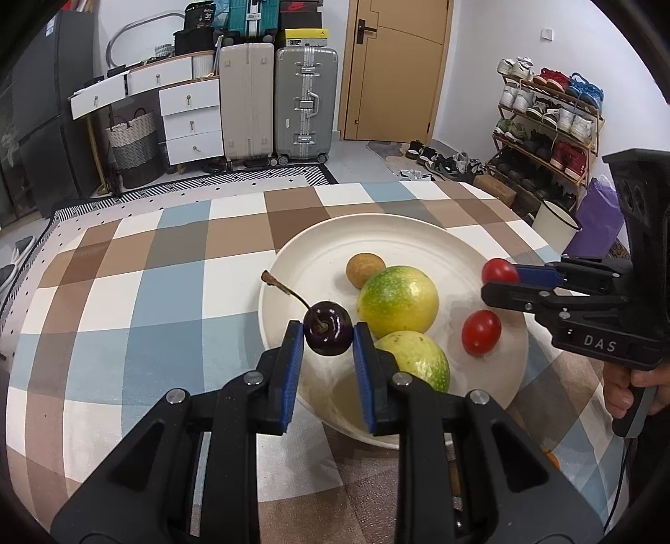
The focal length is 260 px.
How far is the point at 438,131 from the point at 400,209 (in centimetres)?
277.1

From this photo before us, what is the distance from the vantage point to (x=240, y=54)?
111.2 cm

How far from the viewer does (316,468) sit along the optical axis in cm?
12.2

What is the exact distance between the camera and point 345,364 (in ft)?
0.574

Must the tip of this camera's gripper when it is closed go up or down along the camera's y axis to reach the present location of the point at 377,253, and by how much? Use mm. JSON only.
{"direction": "up", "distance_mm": 44}

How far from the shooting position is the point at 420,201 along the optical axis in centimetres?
36.8

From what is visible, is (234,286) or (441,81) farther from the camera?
(441,81)

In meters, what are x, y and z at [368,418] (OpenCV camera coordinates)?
(0.013, 0.048, 0.068)

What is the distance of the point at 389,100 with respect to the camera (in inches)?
82.36

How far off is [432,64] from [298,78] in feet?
5.233

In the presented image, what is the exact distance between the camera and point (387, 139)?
238.8cm

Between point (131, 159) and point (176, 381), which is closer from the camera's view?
point (176, 381)

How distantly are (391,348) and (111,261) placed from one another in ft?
1.032

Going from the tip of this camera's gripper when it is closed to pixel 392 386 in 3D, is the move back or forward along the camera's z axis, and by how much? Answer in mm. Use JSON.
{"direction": "back", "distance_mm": 57}

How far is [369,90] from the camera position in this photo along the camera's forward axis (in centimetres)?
198.9

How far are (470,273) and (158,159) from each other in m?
2.021

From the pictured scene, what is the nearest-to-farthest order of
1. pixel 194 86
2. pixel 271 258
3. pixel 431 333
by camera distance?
pixel 431 333, pixel 271 258, pixel 194 86

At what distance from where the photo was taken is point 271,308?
180mm

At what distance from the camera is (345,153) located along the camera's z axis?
1.998 metres

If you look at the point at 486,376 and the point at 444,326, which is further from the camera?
the point at 444,326

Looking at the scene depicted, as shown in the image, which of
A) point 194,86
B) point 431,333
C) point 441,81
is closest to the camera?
point 431,333

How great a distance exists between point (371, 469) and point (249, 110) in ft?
5.809

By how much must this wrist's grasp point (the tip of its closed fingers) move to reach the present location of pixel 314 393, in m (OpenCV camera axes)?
(-0.008, 0.049, 0.018)

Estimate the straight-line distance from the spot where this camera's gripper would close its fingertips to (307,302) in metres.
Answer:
0.081

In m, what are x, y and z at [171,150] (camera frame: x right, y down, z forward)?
(-1.059, -0.764, 1.395)

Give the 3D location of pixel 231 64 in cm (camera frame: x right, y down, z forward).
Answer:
(-58.5, -120.4, 114.2)

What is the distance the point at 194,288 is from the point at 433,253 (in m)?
0.243
